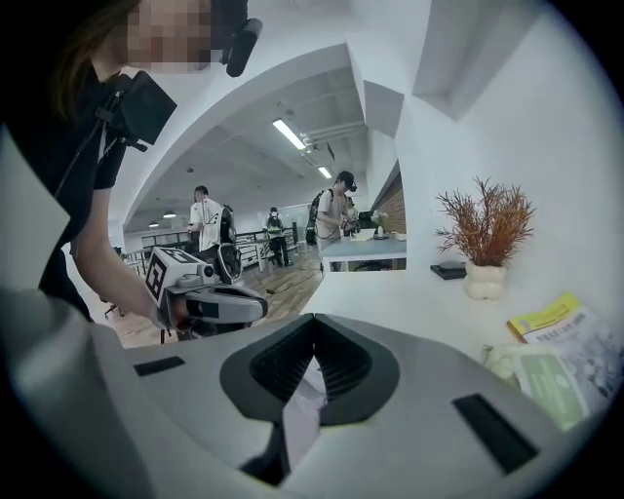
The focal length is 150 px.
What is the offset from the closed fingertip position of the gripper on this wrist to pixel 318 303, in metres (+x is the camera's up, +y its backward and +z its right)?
(-0.096, -0.265, 0.017)

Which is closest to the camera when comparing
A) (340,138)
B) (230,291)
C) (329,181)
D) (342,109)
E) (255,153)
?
(230,291)

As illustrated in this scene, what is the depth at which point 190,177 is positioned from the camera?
340.2 centimetres

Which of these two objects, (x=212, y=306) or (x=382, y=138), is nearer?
(x=212, y=306)

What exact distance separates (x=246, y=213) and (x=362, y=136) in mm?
4147

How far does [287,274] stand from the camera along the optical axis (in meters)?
3.255

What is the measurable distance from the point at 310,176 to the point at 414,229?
4.604 meters

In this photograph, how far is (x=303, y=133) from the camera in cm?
254.3

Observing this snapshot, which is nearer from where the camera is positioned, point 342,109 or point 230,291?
point 230,291

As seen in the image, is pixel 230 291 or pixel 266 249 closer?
pixel 230 291

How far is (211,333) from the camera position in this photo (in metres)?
0.160

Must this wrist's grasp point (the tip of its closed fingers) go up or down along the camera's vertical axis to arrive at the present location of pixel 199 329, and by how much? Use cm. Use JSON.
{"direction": "down", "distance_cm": 6.2}

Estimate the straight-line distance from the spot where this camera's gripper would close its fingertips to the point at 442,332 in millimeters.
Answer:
265

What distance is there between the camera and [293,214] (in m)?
4.705

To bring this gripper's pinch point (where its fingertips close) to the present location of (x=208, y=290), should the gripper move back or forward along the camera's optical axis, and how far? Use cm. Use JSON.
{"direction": "forward", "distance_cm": 6.9}

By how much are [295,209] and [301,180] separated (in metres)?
0.991

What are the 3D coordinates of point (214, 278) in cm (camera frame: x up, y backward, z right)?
(-5.3, -21.7, -16.5)

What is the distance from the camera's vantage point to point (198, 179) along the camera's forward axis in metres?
3.629

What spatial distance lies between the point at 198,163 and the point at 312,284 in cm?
417.1

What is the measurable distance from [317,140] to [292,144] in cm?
82.8

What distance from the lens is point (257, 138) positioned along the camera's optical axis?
9.169ft

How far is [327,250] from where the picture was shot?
126.4 cm

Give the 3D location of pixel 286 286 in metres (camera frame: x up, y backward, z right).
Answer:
(-0.730, -2.646, -0.517)

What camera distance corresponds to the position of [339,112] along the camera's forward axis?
84.85 inches

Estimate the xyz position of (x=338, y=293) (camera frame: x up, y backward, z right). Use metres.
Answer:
(-0.137, -0.414, 0.071)

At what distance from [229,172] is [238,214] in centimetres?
141.9

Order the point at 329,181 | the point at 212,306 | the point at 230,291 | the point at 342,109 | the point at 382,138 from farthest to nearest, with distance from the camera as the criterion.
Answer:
the point at 329,181 → the point at 342,109 → the point at 382,138 → the point at 230,291 → the point at 212,306
